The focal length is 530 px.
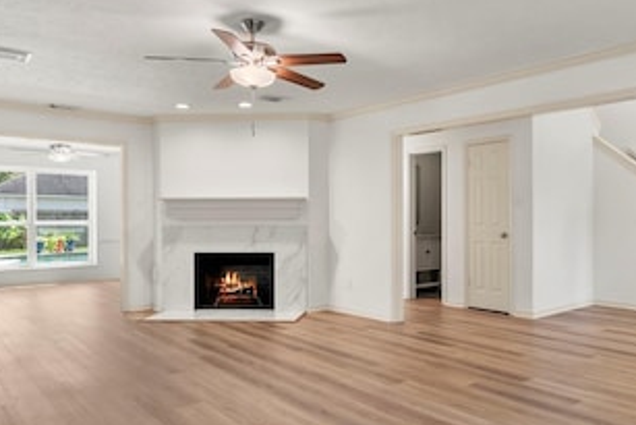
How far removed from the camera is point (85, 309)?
24.5 feet

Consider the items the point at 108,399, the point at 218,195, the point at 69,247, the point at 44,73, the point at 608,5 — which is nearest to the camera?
the point at 608,5

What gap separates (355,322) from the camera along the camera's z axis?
6.12 meters

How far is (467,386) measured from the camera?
3694 millimetres

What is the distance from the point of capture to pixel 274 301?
263 inches

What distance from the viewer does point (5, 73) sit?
5246mm

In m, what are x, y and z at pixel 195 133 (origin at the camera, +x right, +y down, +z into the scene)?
(-1.50, -1.01, 7.02)

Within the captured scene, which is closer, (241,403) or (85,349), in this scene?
(241,403)

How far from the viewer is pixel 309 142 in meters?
6.76

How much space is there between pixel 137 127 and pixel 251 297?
278 cm

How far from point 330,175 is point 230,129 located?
4.53 ft

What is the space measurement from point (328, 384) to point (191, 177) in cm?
390

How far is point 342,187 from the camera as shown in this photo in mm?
6783

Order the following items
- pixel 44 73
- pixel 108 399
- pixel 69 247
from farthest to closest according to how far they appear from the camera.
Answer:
1. pixel 69 247
2. pixel 44 73
3. pixel 108 399

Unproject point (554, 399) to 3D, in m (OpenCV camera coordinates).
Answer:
(1.59, 1.24, 3.35)

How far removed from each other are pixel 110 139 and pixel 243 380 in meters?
4.43

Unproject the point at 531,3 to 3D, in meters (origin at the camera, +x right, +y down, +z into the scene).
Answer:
(1.33, -1.30, 3.14)

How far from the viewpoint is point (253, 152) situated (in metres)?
6.86

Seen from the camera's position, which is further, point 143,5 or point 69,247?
point 69,247

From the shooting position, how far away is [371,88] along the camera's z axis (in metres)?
5.42

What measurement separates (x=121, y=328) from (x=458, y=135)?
15.5 feet

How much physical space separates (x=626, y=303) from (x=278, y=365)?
4743mm

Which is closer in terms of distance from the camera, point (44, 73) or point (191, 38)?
point (191, 38)
